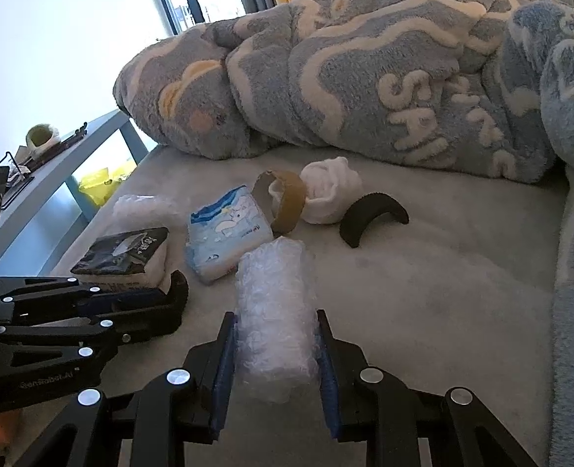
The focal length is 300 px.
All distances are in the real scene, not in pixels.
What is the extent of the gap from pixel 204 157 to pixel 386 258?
251 millimetres

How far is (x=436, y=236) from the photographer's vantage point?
19.0cm

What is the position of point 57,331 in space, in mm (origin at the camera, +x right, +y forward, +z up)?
(-108, 108, -46)

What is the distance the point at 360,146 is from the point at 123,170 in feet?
4.215

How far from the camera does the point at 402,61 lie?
0.695 feet

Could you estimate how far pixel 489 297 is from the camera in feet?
0.465

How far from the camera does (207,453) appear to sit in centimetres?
10.7

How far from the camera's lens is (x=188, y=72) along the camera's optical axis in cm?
26.7

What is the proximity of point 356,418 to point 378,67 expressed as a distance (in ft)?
0.804

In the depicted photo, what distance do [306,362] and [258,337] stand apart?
18 mm

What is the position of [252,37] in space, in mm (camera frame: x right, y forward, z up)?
(-34, 269, 206)

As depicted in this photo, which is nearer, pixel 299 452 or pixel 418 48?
pixel 299 452

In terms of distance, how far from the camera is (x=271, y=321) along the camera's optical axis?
0.097m

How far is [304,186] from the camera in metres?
0.208

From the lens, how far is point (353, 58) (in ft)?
0.737

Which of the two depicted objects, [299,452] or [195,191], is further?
[195,191]

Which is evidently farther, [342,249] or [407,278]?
[342,249]

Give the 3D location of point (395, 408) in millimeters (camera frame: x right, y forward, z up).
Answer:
(28, 63, -43)

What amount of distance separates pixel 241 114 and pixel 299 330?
10.34 inches

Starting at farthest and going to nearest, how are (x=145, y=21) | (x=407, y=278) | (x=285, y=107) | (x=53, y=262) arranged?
1. (x=145, y=21)
2. (x=53, y=262)
3. (x=285, y=107)
4. (x=407, y=278)

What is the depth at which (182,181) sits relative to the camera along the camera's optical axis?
0.306m

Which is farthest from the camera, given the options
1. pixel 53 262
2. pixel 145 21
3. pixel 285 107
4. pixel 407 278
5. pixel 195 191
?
pixel 145 21

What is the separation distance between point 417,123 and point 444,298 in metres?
0.147
